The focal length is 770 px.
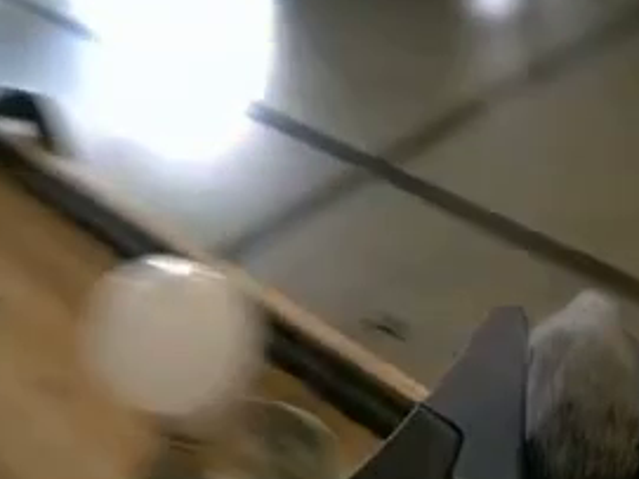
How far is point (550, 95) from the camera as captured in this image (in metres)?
2.433

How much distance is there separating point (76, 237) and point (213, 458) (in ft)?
0.950

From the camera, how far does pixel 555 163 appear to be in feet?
6.955

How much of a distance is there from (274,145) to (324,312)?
729 millimetres

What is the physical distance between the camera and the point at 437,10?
9.923 ft

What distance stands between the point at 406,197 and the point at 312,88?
27.35 inches

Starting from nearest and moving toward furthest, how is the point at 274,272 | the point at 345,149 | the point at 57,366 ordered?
the point at 57,366, the point at 274,272, the point at 345,149

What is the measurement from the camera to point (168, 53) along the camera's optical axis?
9.353 feet

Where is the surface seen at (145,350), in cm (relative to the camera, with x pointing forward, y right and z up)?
(29.9, -6.1, -4.0)

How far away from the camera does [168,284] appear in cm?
29.9

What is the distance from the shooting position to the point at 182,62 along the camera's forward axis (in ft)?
9.164

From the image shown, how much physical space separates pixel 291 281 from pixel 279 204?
317 mm

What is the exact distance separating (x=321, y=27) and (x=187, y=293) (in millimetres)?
2775

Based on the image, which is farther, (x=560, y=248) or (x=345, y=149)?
(x=345, y=149)

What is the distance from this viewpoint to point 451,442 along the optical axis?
66 millimetres

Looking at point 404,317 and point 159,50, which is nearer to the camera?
point 404,317

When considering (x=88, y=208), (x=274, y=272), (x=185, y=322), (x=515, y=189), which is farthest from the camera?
(x=515, y=189)

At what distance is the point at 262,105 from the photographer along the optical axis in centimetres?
251.4

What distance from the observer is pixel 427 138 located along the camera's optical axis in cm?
228.8

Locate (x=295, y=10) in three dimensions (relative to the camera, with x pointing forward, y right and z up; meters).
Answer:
(3.100, -0.082, 0.907)

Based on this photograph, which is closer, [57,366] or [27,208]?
[57,366]

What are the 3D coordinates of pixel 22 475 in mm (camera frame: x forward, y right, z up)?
(427, -144, -118)

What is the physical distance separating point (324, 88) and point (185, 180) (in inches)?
24.55
